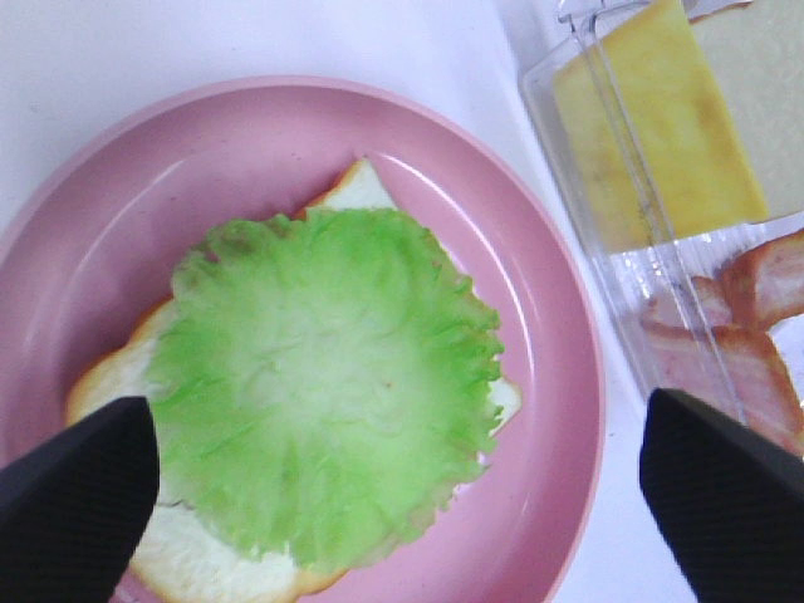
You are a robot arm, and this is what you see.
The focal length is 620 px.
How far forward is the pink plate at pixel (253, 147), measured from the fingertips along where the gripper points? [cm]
10.9
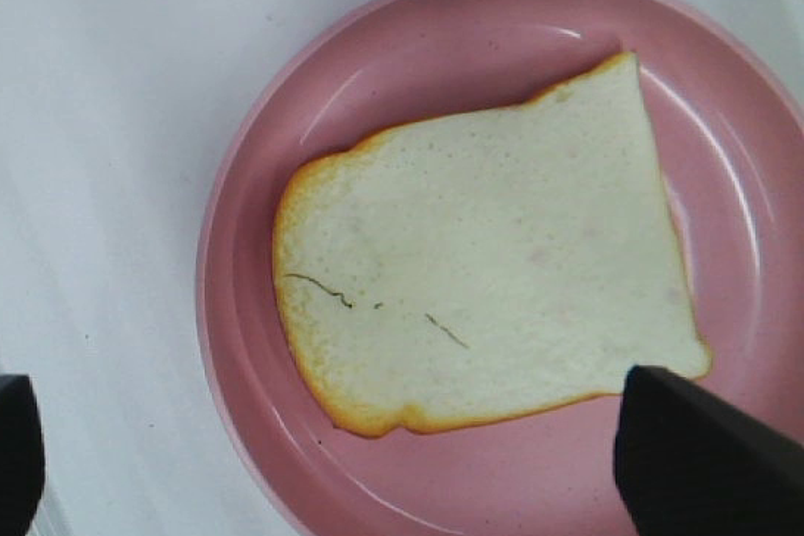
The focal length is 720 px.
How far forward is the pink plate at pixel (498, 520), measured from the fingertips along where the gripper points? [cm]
10.2
